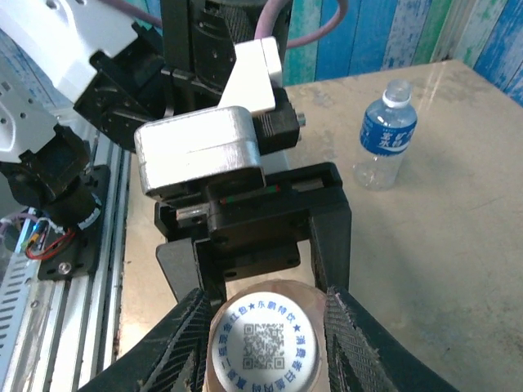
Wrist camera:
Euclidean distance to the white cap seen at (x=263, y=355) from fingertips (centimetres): 1.5
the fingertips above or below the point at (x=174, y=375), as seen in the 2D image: above
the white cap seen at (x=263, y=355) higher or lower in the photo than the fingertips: lower
